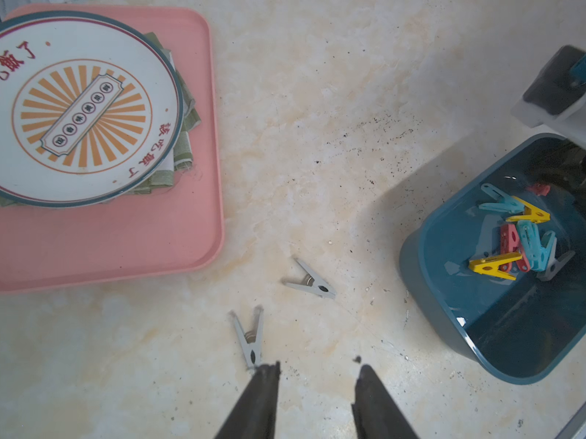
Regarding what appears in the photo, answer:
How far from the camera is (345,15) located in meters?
0.359

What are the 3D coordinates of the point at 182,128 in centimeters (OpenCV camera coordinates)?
(-12.2, -9.3, 28.5)

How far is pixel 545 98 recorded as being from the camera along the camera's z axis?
187 millimetres

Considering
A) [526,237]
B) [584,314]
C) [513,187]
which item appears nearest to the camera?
[584,314]

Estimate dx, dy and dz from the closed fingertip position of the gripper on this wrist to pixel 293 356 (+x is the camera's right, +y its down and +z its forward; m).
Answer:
(-0.005, 0.075, 0.149)

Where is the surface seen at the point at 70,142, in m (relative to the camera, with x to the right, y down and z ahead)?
(-0.222, -0.072, 0.265)

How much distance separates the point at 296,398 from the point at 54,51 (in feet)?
1.345

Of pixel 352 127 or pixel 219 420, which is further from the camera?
pixel 352 127

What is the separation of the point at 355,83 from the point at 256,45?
0.137 metres

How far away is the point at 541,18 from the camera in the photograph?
0.392 m

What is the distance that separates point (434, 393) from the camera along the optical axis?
0.793 ft

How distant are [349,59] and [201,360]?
38.5 centimetres

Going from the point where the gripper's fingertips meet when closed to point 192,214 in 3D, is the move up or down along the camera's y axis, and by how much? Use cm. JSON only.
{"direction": "up", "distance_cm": 5.9}

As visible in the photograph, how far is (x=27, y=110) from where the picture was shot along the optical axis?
0.265 meters

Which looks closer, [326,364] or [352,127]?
[326,364]

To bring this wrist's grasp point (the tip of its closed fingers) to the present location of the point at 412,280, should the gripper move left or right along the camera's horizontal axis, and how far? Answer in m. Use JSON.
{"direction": "right", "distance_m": 0.115}

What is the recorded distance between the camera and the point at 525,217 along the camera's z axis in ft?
0.936

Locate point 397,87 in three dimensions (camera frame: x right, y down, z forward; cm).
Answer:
(14.4, -16.7, 33.5)

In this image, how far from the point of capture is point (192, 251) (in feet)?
0.856

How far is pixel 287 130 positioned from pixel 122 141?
0.177 m

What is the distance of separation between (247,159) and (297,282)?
144mm

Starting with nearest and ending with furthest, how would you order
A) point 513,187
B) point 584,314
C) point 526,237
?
point 584,314, point 526,237, point 513,187

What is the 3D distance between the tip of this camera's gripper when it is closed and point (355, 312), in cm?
18.0

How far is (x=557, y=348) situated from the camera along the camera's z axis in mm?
205

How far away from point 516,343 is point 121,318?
0.395 metres

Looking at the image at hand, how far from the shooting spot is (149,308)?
246 millimetres
